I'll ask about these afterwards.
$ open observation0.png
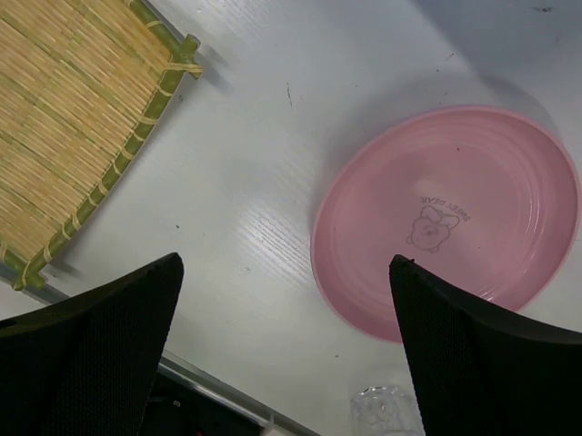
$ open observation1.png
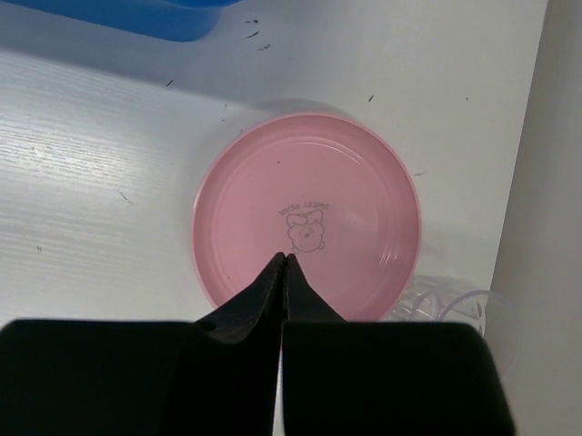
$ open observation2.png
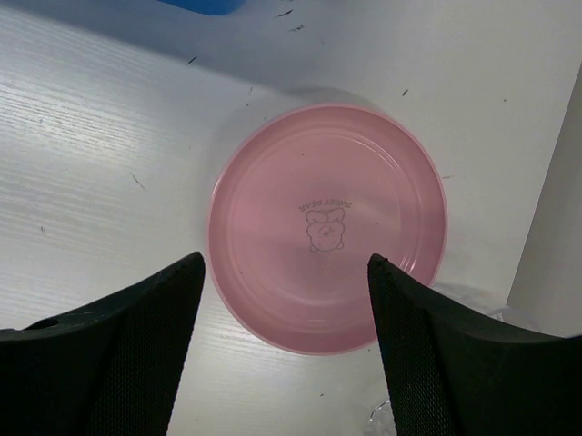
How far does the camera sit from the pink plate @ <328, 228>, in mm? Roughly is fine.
approximately 299 mm
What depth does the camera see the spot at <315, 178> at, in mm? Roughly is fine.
approximately 290 mm
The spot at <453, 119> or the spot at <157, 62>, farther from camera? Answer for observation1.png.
the spot at <453, 119>
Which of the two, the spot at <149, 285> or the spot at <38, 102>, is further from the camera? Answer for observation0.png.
the spot at <38, 102>
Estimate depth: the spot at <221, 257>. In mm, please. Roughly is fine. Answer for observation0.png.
approximately 286 mm
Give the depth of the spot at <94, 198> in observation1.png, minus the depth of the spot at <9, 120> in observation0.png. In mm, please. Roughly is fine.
40 mm
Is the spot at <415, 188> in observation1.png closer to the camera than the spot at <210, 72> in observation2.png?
nope
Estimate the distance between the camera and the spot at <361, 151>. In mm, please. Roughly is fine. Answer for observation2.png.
approximately 298 mm
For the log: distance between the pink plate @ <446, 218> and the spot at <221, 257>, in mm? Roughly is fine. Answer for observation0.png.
approximately 180 mm
